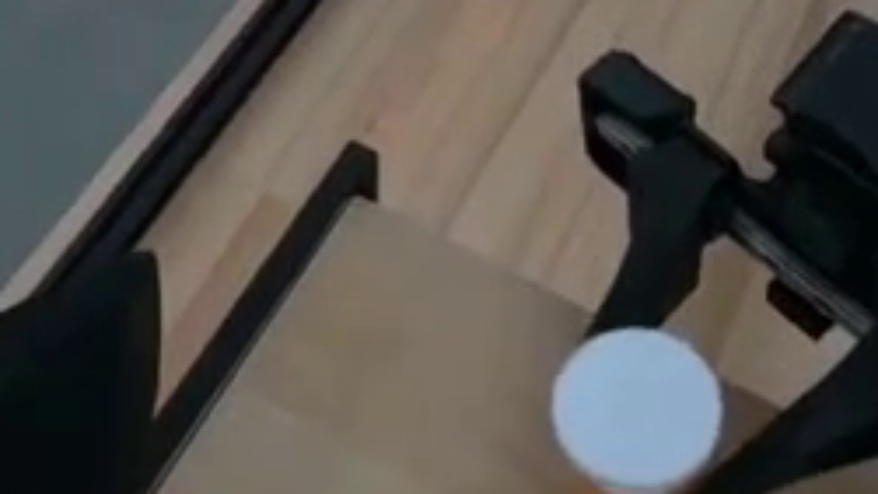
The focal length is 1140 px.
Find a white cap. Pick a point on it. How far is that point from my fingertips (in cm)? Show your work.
Where the fingertips would meet: pixel (542, 317), depth: about 11.0 cm
White cap: pixel (634, 387), depth: about 30.7 cm
Forward = object depth - fingertip depth = 30.7 - 11.0 = 19.7 cm
Right of the fingertips: about 4.3 cm
Down from the fingertips: about 5.4 cm
Total distance = sqrt(forward^2 + right^2 + down^2) = sqrt(19.7^2 + 4.3^2 + 5.4^2) = 20.9 cm
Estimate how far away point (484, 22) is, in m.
0.65
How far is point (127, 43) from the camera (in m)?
1.68
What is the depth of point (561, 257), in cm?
57.0
